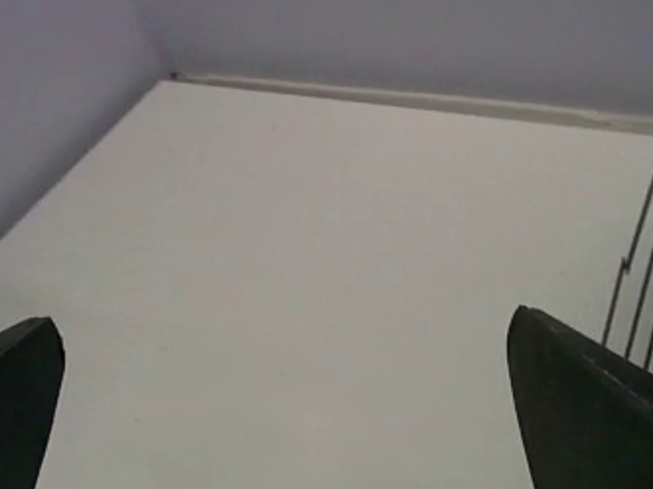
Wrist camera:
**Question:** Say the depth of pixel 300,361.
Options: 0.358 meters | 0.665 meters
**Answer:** 0.665 meters

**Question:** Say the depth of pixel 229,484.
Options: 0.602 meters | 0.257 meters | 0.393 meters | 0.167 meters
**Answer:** 0.602 meters

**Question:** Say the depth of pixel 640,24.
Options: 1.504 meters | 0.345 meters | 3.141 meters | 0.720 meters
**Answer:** 0.720 meters

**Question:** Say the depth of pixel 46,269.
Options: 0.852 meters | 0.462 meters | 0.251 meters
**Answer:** 0.852 meters

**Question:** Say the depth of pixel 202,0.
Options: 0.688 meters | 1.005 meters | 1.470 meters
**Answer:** 1.005 meters

